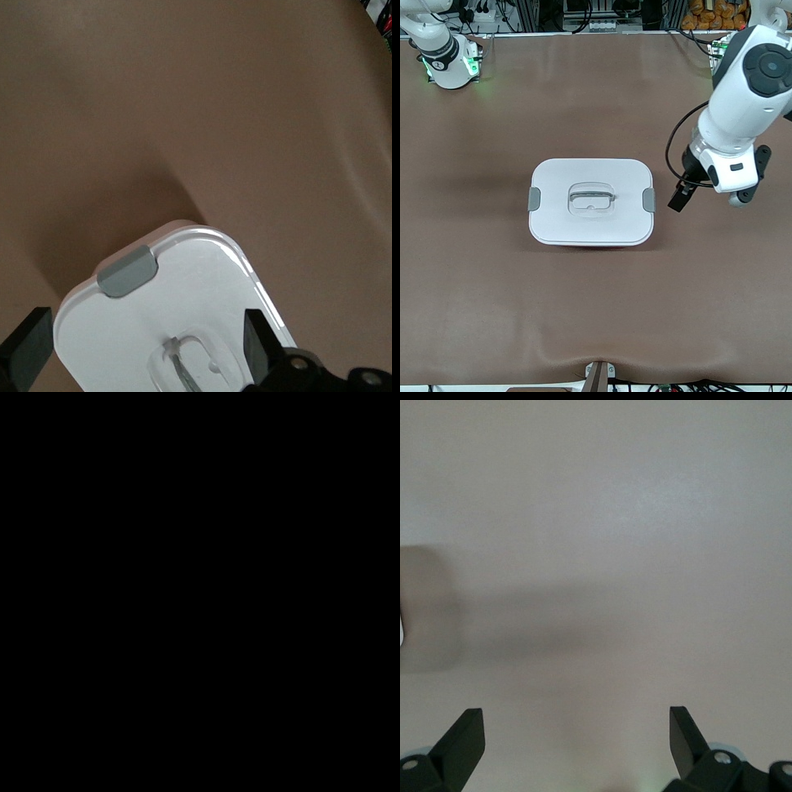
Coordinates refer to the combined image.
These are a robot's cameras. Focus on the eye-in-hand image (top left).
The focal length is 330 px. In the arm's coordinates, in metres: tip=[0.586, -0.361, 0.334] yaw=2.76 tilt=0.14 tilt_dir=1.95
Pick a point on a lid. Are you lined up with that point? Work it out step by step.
Lid: at (174, 317)
Spot straight below the gripper: (139, 202)
Offset right in the image ≈ 0.034 m
Offset up in the image ≈ -0.105 m
Image right, in the arm's axes = (cos(yaw), sin(yaw)) = (cos(2.76), sin(2.76)) = (-0.928, 0.372)
Image up, in the arm's axes = (-sin(yaw), cos(yaw)) = (-0.372, -0.928)
Move = offset right × image right + offset up × image up = 0.034 × (-0.928, 0.372) + (-0.105) × (-0.372, -0.928) = (0.008, 0.110) m
New position = tip + move = (0.586, -0.361) + (0.008, 0.110) = (0.594, -0.251) m
Distance to move = √(0.008² + 0.110²) = 0.110 m
Lined up (within 0.02 m)? 0.110 ≥ 0.02, so no
